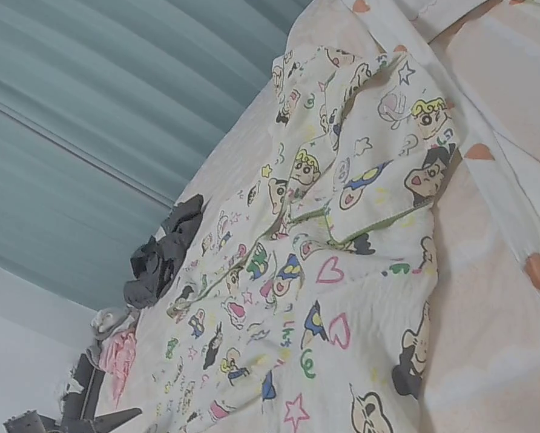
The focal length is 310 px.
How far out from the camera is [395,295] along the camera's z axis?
0.179 meters

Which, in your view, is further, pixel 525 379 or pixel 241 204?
pixel 241 204

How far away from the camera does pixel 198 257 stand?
719 millimetres

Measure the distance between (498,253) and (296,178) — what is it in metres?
0.272

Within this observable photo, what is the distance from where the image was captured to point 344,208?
247 millimetres

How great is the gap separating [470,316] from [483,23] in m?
0.360

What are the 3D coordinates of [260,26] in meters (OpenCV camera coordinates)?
(-0.073, -0.928, 1.485)

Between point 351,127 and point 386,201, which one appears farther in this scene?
point 351,127

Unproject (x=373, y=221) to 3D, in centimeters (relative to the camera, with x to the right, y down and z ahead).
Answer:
(7.7, 0.2, 22.6)

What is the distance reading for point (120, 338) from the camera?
998 mm

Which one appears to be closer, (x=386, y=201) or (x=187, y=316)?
(x=386, y=201)

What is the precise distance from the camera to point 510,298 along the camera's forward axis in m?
0.131

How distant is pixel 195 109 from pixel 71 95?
2.382 ft

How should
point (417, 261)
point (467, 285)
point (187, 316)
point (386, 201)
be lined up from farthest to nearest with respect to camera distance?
point (187, 316)
point (386, 201)
point (417, 261)
point (467, 285)

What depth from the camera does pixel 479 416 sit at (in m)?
0.110

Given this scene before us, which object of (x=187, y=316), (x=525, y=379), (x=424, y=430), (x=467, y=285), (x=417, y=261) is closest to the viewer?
(x=525, y=379)

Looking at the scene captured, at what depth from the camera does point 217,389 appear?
0.311 metres

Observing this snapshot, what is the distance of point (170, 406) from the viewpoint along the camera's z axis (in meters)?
0.443

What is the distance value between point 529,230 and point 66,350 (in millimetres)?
3173

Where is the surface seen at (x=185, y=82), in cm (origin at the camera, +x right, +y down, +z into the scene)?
(-44.8, -70.5, 163.9)

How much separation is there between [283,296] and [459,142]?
20.9 centimetres

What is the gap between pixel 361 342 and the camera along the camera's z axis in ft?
0.598

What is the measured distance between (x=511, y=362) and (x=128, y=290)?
1.085 m
